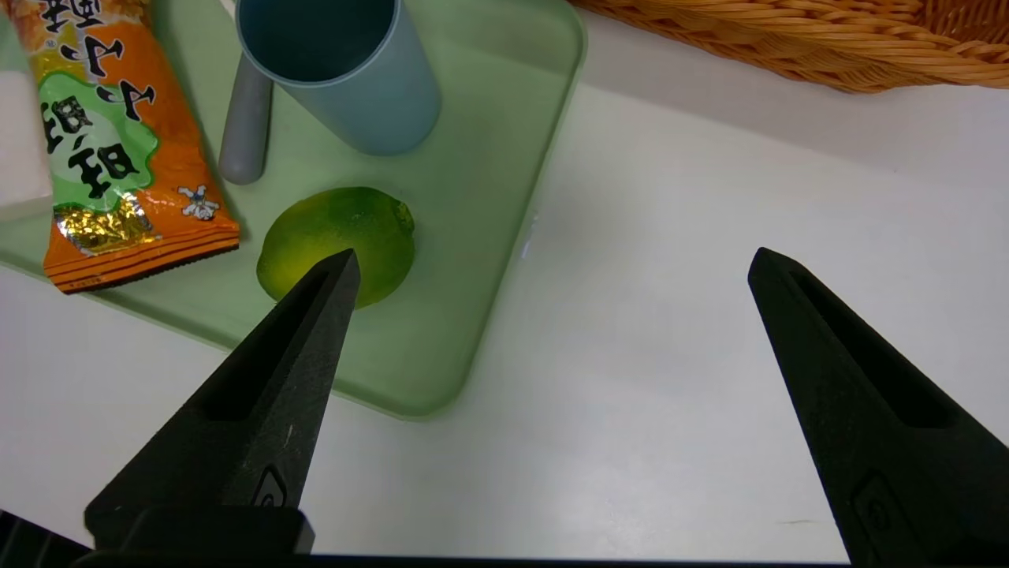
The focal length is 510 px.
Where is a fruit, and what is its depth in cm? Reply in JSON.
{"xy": [348, 218], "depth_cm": 25.4}
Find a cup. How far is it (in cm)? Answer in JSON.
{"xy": [337, 50], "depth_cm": 27.9}
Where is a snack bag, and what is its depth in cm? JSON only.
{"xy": [142, 219], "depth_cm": 28.5}
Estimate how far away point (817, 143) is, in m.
0.304
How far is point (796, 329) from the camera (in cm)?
9.8
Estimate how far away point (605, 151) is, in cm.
31.1
